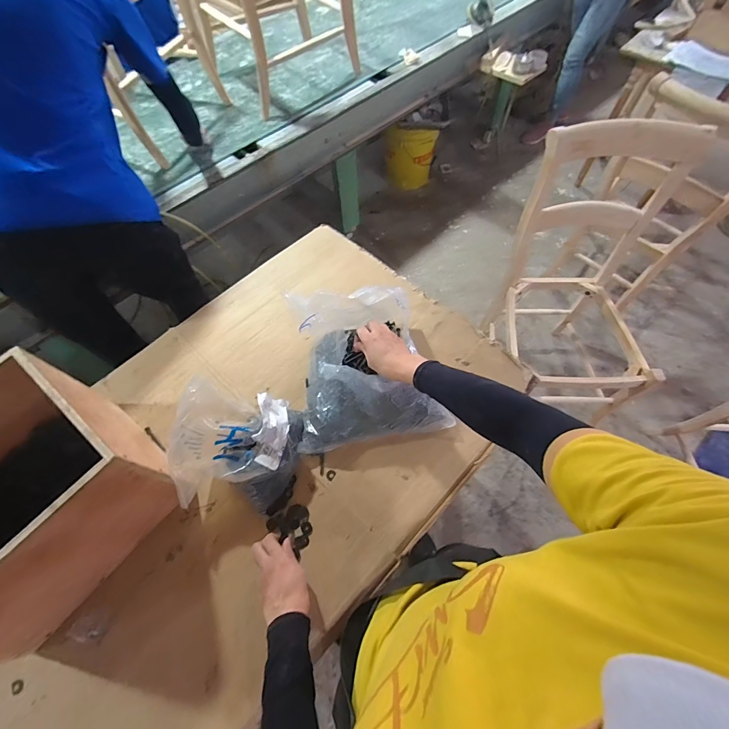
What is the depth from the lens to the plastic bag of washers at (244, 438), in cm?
61.8
